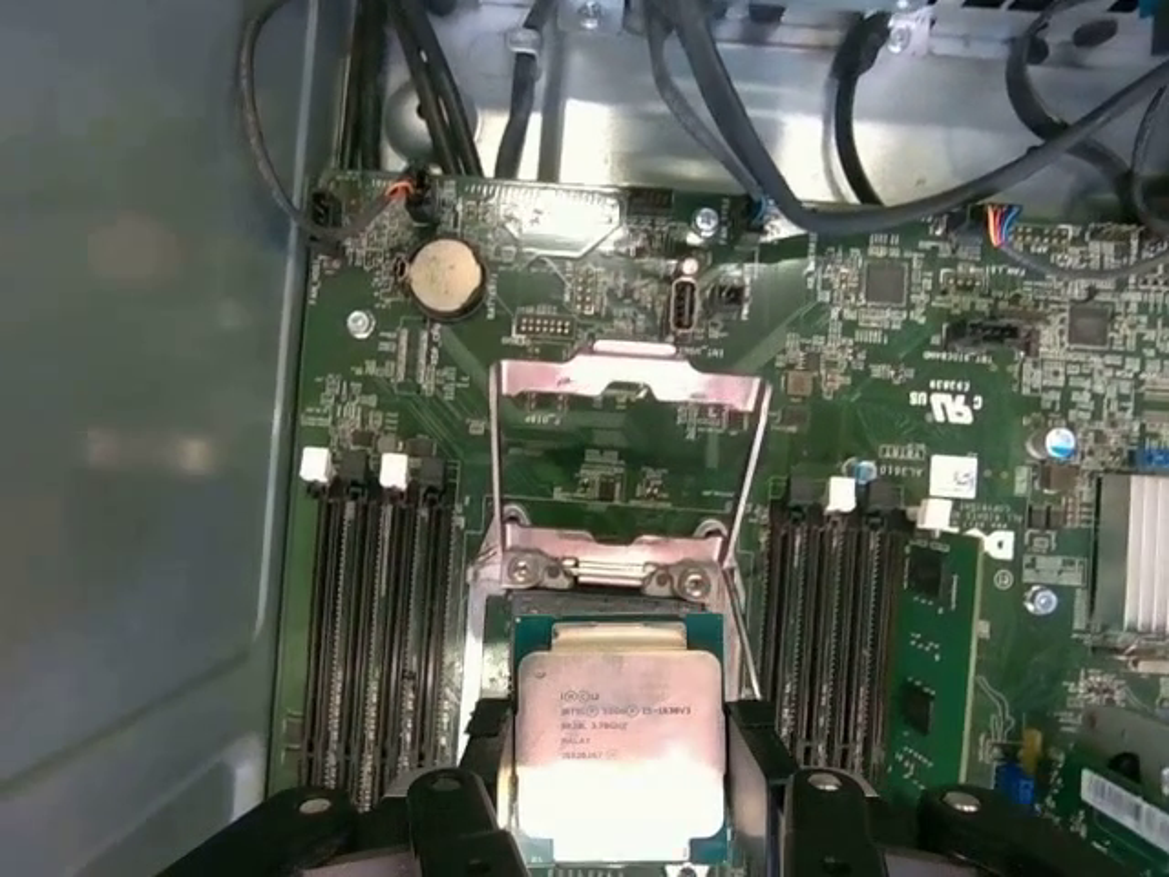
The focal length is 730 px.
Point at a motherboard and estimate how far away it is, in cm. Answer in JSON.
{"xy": [879, 452], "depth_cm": 20.2}
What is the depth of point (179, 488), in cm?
15.4
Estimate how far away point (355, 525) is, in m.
0.20
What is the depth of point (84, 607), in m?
0.13
